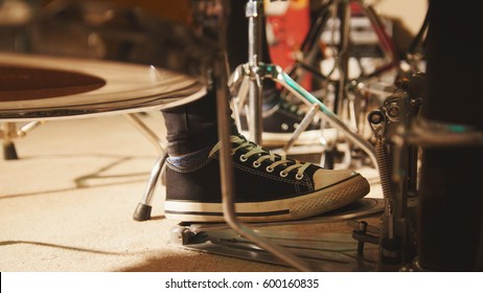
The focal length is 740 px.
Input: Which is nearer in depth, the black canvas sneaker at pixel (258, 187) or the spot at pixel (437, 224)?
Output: the spot at pixel (437, 224)
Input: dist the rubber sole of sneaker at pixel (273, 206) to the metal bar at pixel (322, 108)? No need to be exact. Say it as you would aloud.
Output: thirty-six centimetres
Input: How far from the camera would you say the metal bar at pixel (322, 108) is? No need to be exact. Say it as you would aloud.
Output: one hundred thirty-three centimetres
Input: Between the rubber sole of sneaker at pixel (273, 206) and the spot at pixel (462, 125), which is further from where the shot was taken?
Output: the rubber sole of sneaker at pixel (273, 206)
